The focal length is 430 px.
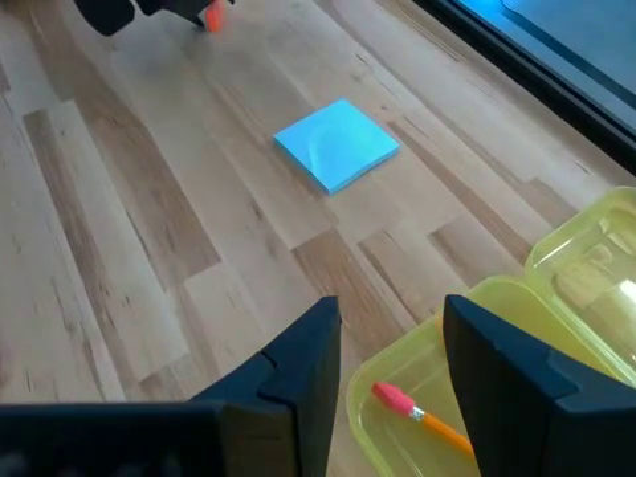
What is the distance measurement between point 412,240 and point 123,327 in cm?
20.5

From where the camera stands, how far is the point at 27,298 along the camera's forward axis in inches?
12.07

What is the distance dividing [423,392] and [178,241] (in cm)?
20.1

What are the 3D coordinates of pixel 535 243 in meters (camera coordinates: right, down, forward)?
(0.163, 0.003, 0.306)

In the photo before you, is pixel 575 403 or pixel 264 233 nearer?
pixel 575 403

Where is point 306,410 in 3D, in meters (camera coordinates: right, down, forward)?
(-0.001, 0.026, 0.064)

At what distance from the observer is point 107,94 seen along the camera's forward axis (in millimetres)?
412

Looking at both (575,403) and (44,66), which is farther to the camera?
(44,66)

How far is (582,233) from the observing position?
0.302 meters

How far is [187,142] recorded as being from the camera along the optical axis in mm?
376

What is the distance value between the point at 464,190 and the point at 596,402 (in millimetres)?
299

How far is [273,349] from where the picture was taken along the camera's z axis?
0.249 feet

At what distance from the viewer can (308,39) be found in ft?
1.460

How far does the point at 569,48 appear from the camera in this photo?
1783 mm

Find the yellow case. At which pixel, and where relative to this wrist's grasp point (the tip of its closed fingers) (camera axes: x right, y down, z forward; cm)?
(614, 305), offset (18.4, 2.8, 16.9)

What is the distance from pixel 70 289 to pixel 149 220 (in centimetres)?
6.9

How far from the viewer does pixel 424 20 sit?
1.497 feet

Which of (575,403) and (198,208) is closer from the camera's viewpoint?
(575,403)
